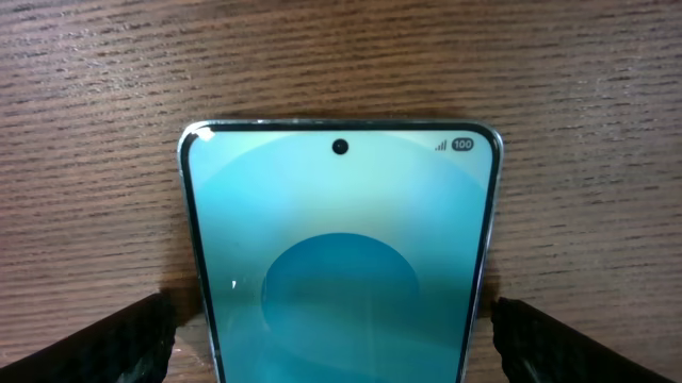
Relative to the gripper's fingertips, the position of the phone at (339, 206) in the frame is higher.
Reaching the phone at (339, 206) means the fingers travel 0.0 cm right, 3.2 cm up and 0.3 cm forward.
